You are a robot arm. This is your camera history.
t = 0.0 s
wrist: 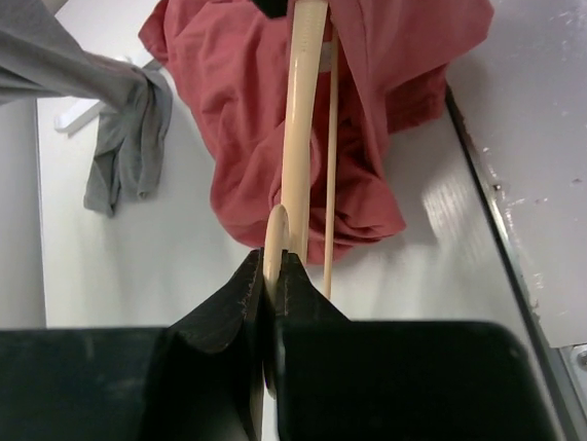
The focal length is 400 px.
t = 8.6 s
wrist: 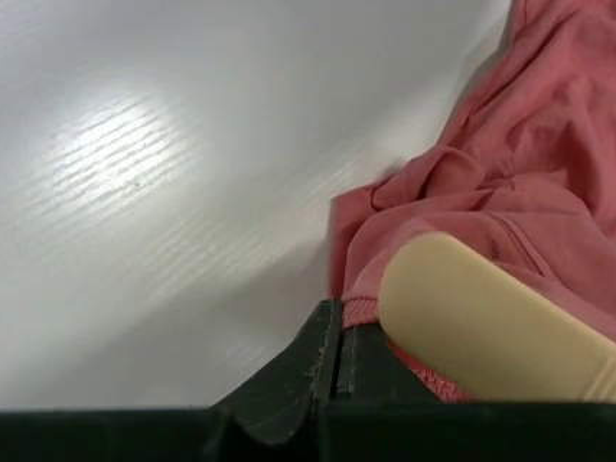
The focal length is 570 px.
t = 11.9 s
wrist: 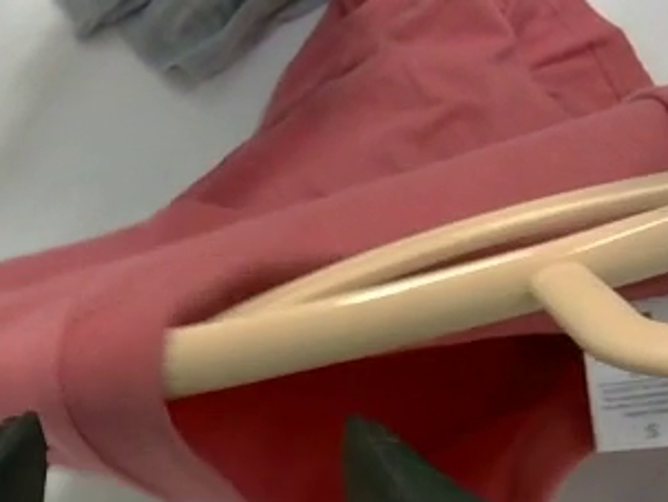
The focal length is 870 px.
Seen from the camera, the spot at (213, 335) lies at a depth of 17.4 centimeters.
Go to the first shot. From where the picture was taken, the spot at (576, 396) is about 28.3 centimeters away.
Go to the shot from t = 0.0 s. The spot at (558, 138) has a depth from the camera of 29.7 centimeters.
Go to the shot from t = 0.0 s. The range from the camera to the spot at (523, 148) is 31.0 centimeters.
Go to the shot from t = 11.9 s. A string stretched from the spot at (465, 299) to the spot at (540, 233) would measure 2.1 centimeters.
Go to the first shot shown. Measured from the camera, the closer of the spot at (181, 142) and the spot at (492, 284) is the spot at (492, 284).
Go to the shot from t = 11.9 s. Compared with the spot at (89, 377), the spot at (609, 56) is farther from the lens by 36.1 centimeters.
